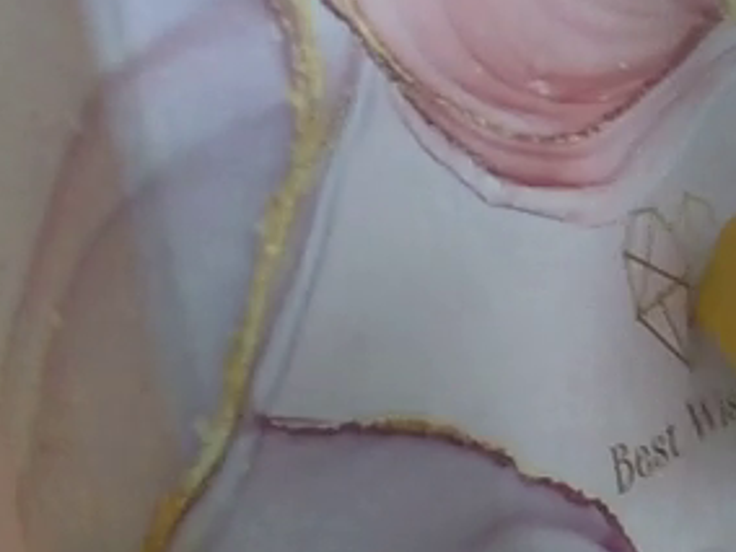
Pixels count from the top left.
When point [125, 447] and point [491, 156] are compared by distance to the camera, the closer is point [125, 447].
Depth-wise, point [628, 338] exceeds point [387, 480] by 2.7 cm.
Point [115, 195] sits 7.6 cm from the camera.
Point [384, 250] has a depth from the camera of 8.8 cm.
The camera is separated from point [325, 431] by 8.1 cm.
